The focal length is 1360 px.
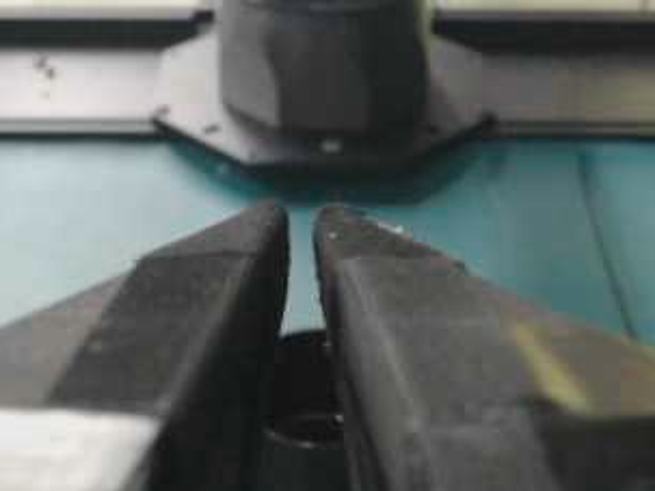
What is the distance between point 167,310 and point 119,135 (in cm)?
79.1

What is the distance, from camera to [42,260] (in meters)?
0.728

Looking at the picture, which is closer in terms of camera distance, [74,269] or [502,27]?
[74,269]

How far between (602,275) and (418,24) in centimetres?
19.8

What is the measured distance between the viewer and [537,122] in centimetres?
87.9

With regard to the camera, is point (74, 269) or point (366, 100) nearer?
point (74, 269)

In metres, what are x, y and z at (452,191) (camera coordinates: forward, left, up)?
(0.801, -0.074, 0.032)

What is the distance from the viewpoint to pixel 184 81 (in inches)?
35.21

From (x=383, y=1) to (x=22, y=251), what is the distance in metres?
0.246

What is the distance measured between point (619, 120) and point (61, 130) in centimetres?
36.1

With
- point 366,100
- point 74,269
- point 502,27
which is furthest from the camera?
point 502,27

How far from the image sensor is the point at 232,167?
0.826 meters

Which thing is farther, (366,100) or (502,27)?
(502,27)

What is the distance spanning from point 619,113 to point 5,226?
0.402m

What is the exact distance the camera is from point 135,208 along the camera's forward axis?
2.559 ft

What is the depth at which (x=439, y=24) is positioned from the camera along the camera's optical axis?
0.999 meters

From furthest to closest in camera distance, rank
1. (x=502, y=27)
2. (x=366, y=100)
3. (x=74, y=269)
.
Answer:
(x=502, y=27), (x=366, y=100), (x=74, y=269)

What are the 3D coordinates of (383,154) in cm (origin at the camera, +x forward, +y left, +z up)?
(80.4, -3.3, 5.4)

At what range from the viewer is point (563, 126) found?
872mm

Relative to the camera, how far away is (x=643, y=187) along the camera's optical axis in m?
0.808

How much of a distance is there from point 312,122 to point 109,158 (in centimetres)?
13.0

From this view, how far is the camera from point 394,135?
826 millimetres

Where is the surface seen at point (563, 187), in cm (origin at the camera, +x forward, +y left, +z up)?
(80.7, -14.1, 3.5)
